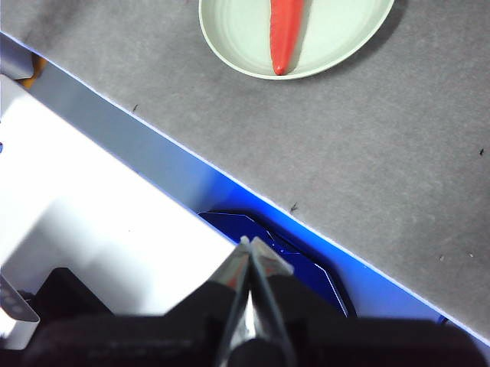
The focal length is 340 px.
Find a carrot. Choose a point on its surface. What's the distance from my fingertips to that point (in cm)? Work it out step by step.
Where the fingertips would meet: at (250, 248), depth ≈ 13.4 cm
Carrot: at (286, 11), depth ≈ 33.5 cm
Forward = object depth - fingertip depth = 33.5 - 13.4 = 20.1 cm
Right of the fingertips ≈ 3.4 cm
Down from the fingertips ≈ -19.1 cm
Straight-line distance = sqrt(forward^2 + right^2 + down^2) = sqrt(20.1^2 + 3.4^2 + (-19.1)^2) = 27.9 cm
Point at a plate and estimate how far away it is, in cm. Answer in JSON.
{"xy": [338, 27], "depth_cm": 34.1}
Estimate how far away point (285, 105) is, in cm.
34.5
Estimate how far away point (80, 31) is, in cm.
44.4
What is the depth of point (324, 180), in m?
0.318
